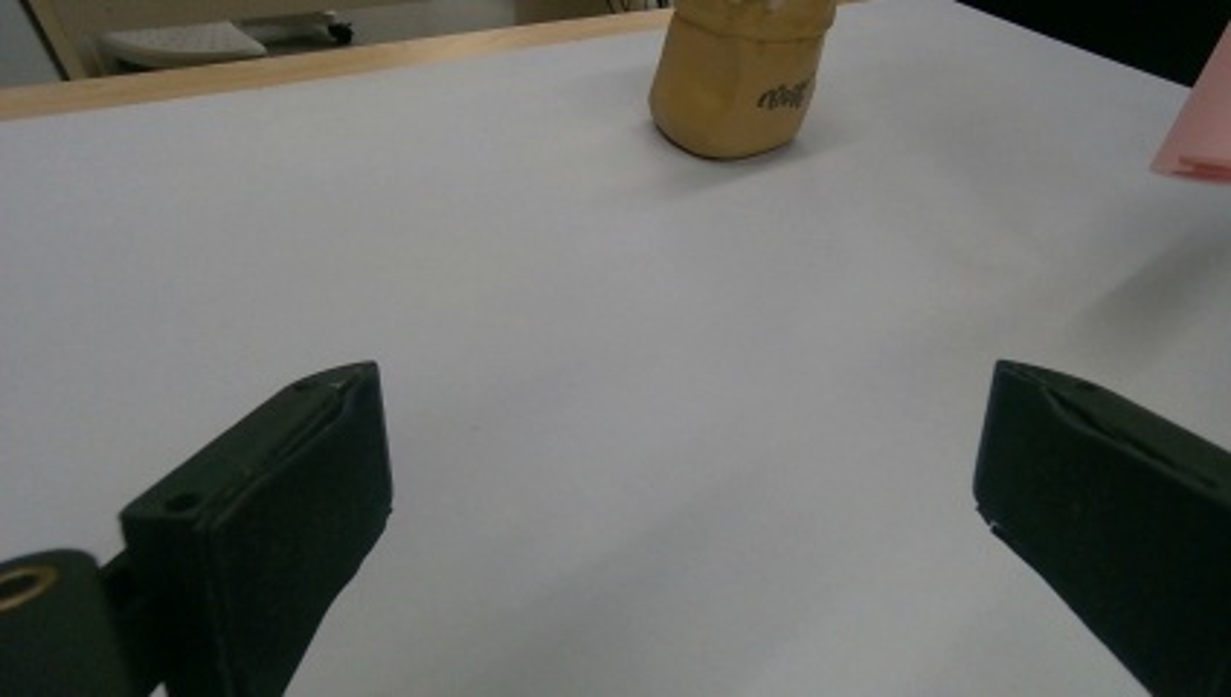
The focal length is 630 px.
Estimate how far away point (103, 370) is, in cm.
19.2
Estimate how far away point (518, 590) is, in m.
0.155
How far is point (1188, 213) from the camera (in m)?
0.327
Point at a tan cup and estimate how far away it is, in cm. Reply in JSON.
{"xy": [738, 76], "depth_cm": 29.1}
